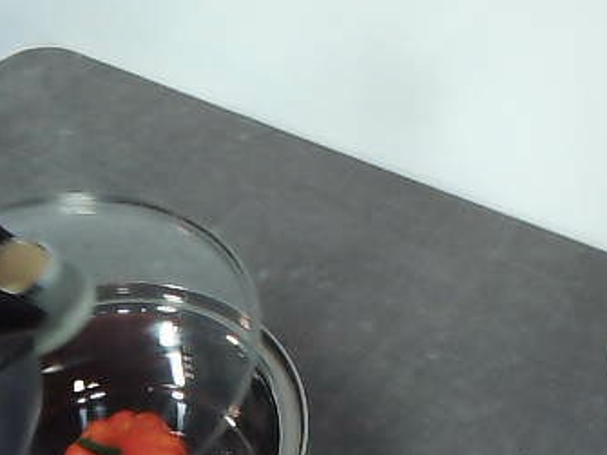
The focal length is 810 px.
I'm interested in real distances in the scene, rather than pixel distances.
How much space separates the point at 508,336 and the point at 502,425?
10.1 centimetres

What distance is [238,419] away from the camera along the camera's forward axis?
0.580 metres

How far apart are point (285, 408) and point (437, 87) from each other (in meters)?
0.454

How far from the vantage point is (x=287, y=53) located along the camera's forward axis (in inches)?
36.79

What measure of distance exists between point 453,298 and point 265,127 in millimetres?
345

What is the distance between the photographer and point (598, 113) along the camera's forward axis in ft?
2.542

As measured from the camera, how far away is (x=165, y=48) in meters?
1.027

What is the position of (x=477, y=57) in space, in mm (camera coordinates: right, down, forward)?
(175, -171, 810)

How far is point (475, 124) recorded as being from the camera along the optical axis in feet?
2.803

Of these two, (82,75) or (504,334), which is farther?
(82,75)

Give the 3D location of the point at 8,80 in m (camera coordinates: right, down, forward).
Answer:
(-0.376, -0.188, 1.051)

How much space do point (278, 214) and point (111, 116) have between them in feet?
0.896

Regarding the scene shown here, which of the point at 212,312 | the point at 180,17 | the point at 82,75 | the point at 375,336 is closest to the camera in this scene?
the point at 212,312

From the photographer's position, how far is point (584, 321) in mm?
767

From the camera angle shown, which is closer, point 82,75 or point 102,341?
point 102,341

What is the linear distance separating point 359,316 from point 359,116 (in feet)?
0.885

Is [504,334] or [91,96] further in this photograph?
[91,96]

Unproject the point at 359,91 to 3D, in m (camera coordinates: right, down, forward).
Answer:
(0.063, -0.153, 0.910)

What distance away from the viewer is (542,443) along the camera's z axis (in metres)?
0.662

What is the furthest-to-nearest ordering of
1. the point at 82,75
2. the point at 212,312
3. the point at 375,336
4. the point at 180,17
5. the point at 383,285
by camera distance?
the point at 82,75, the point at 180,17, the point at 383,285, the point at 375,336, the point at 212,312

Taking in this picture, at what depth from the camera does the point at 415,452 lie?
650 mm

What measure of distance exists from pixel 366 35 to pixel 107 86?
1.229 ft

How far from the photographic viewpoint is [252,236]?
837mm
